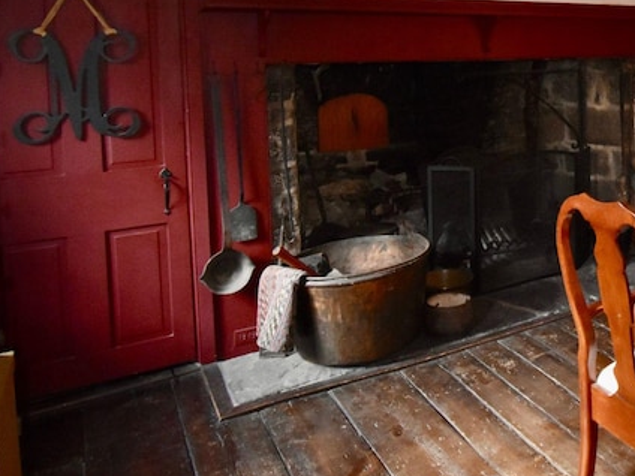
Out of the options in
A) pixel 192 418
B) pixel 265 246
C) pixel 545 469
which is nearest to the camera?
pixel 545 469

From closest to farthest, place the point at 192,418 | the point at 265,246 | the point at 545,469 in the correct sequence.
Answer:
the point at 545,469 → the point at 192,418 → the point at 265,246

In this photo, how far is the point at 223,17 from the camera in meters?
2.89

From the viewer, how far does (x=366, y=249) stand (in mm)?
3420

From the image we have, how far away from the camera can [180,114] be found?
2.87m

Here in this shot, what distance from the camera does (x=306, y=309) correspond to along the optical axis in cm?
292

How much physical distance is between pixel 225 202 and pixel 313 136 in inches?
42.2

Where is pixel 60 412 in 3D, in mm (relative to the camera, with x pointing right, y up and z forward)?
(-1005, -685, 2746)

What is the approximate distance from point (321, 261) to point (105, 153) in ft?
3.37

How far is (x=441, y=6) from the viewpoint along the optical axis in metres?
3.28

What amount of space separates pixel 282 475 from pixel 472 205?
1864 millimetres

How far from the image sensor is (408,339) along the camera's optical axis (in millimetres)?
3129

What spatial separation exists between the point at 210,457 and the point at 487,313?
1.70 meters

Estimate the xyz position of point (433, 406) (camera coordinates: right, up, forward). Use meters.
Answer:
(0.44, -0.64, 2.60)

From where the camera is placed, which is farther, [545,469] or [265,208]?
[265,208]

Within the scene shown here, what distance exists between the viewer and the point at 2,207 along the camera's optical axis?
2.63 metres

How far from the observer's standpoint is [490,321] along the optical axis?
3.37 m

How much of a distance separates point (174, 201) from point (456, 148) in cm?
178

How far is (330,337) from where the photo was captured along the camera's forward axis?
9.56 feet

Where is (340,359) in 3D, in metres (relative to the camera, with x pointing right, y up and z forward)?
(0.10, -0.52, 2.93)

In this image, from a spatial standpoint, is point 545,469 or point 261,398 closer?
point 545,469

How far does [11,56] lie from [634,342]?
89.2 inches

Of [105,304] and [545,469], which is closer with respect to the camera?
[545,469]
